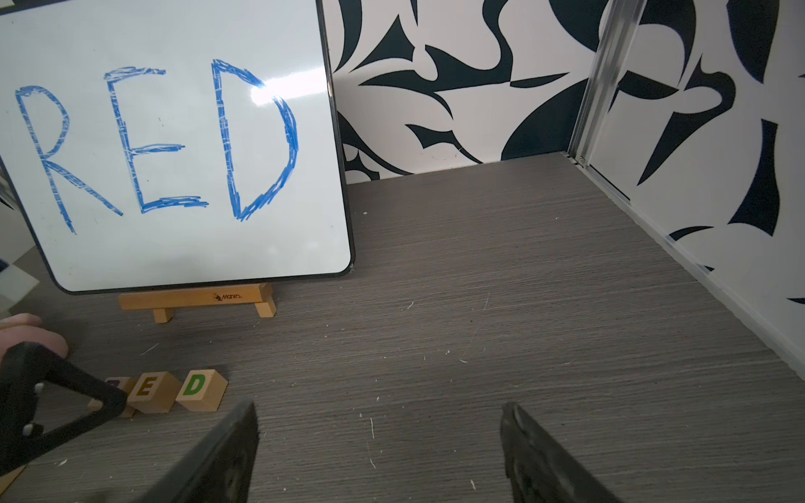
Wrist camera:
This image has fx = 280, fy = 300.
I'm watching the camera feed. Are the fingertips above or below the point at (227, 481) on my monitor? Above
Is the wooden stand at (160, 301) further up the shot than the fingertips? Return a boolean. True
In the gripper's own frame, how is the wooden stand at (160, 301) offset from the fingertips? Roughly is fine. Left by 0.30m; down by 0.12m; forward by 0.23m
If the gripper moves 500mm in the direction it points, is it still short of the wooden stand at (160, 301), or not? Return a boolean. False
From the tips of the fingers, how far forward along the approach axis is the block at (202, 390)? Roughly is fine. 0.14m
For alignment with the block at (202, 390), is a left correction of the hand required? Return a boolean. True
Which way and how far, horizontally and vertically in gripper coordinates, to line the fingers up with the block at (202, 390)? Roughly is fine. Left by 0.20m; down by 0.16m
